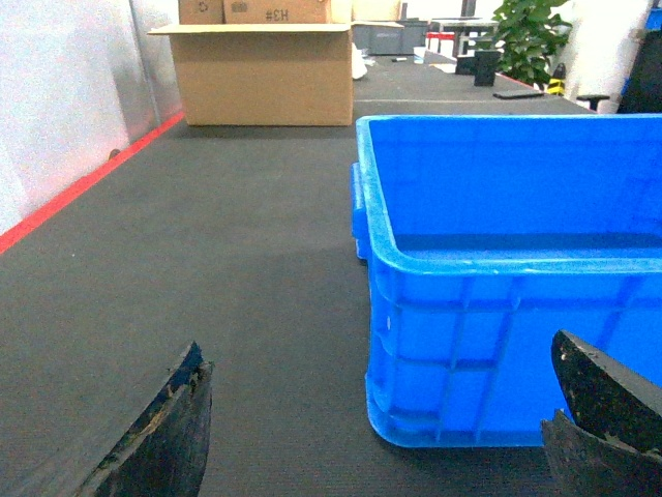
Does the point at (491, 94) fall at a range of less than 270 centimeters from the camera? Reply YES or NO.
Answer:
YES
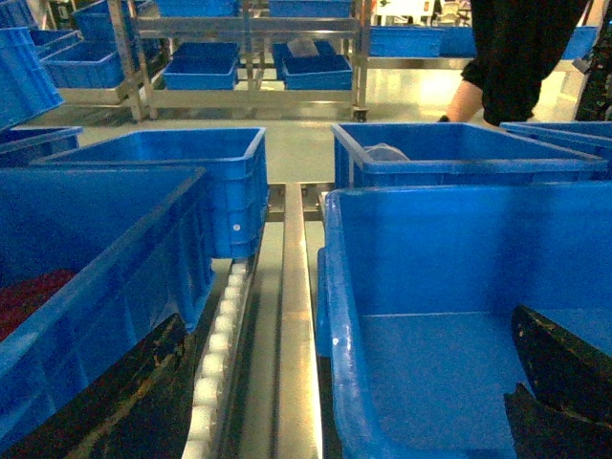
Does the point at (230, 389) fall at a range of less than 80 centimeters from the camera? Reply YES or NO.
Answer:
YES
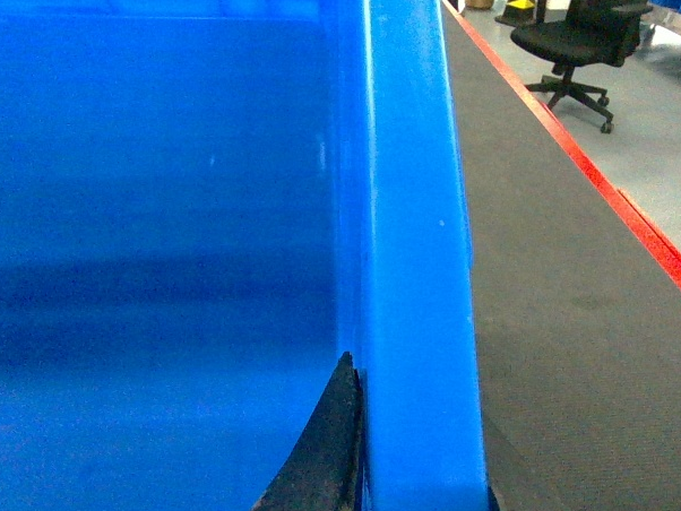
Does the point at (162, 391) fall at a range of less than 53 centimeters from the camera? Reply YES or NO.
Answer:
YES
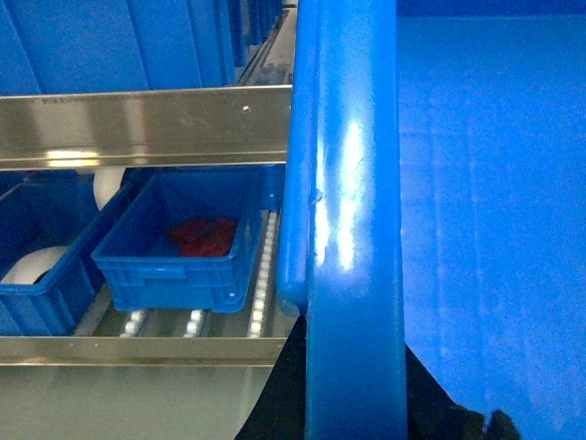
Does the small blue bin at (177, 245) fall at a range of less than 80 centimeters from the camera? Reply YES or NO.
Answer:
NO
